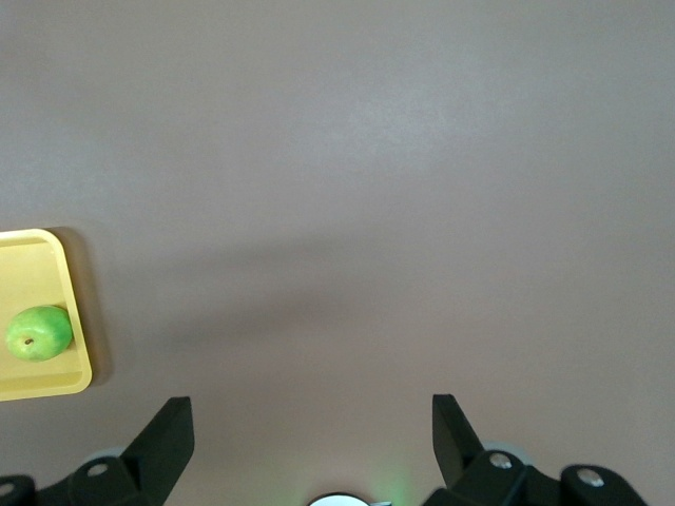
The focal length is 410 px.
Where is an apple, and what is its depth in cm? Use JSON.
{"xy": [39, 331], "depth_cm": 58.1}
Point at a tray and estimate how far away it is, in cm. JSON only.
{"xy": [42, 279], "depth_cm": 62.5}
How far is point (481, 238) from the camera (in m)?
0.62
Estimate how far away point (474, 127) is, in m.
0.59
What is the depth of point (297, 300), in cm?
64.2
